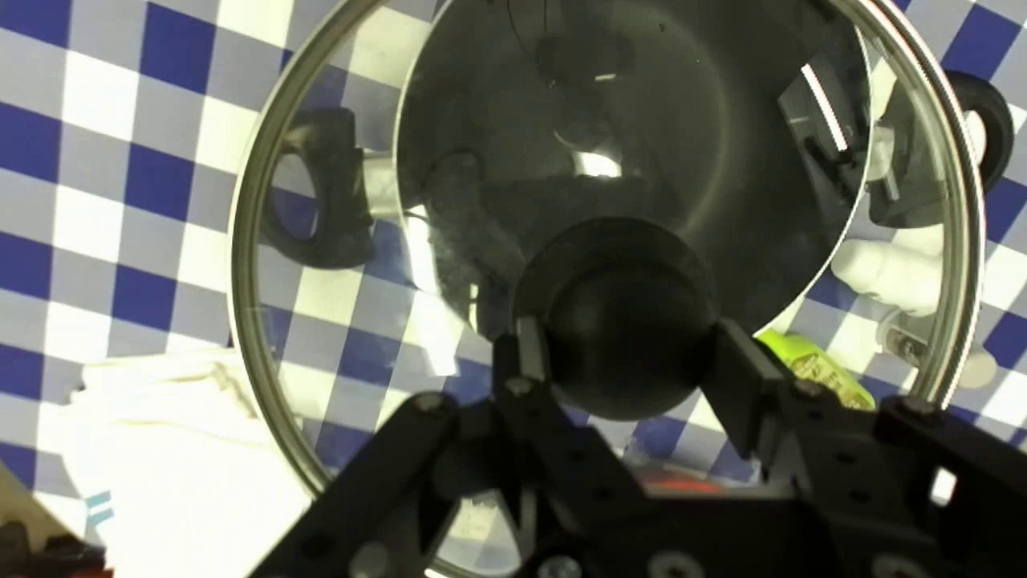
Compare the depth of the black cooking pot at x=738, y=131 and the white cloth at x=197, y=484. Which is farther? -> The white cloth
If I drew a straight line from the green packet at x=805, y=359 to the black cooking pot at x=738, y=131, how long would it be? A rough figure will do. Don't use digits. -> Two hundred eighty-six millimetres
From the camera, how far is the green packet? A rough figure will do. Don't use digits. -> Four hundred forty-seven millimetres
